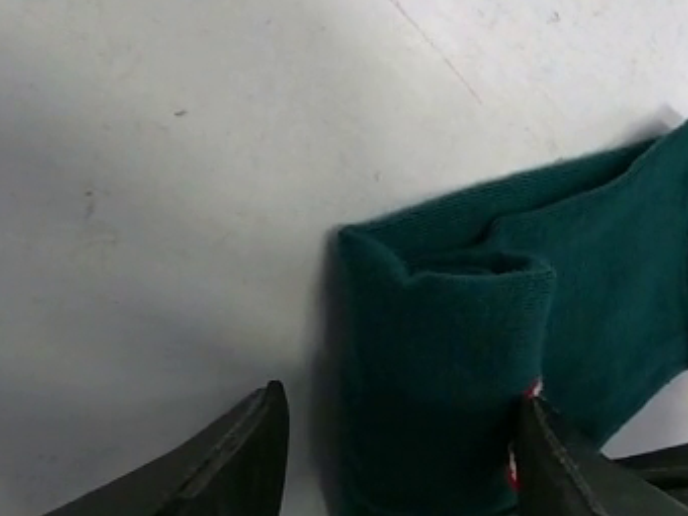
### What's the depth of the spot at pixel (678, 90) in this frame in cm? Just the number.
21.2

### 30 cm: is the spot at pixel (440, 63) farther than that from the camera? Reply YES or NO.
NO

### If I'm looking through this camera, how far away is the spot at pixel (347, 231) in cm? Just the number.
15.6

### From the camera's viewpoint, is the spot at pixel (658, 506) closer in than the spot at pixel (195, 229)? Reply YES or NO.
YES

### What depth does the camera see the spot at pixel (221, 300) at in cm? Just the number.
14.7

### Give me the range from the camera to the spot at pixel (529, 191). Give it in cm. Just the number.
18.5

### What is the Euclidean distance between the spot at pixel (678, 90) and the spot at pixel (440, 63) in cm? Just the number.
8.9

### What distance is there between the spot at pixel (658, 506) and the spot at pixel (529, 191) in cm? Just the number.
10.8

